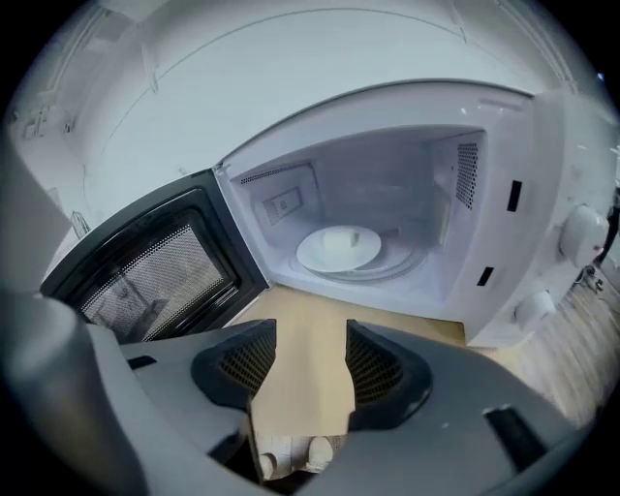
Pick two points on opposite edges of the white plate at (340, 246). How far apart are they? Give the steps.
Actual size ~ 14.9 cm
Edges: (297, 249), (380, 249)
Size in the image = 380 - 297 = 83 px
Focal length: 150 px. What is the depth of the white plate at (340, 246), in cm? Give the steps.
Distance = focal length * actual size / size in the image = 150 * 14.9 / 83 = 26.9 cm
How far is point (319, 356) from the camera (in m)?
0.167
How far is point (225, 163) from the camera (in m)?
0.161
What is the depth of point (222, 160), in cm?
15.9
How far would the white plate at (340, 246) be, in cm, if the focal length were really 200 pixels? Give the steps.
Distance = focal length * actual size / size in the image = 200 * 14.9 / 83 = 35.9 cm
